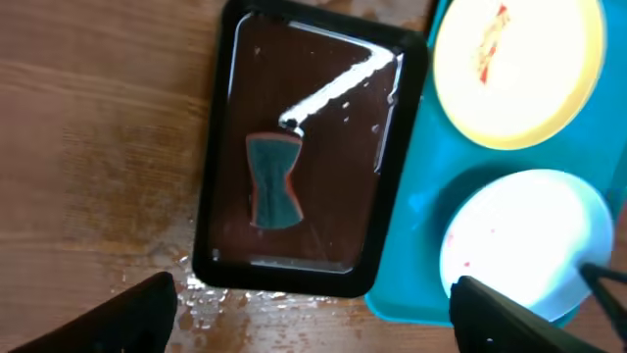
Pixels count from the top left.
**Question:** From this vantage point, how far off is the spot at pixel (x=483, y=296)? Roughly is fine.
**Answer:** The camera is 8 cm from the spot at pixel (x=483, y=296).

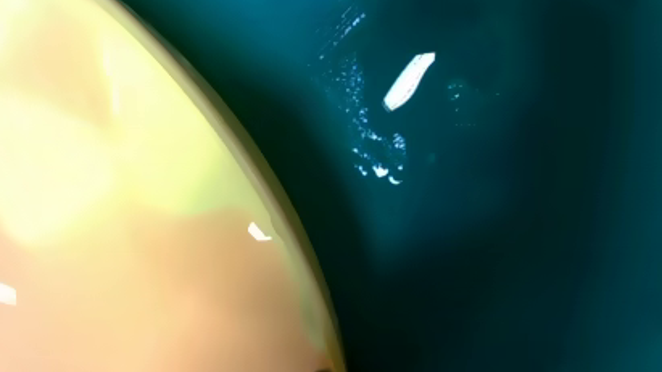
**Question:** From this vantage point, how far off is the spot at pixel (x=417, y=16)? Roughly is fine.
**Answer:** The camera is 8 cm from the spot at pixel (x=417, y=16).

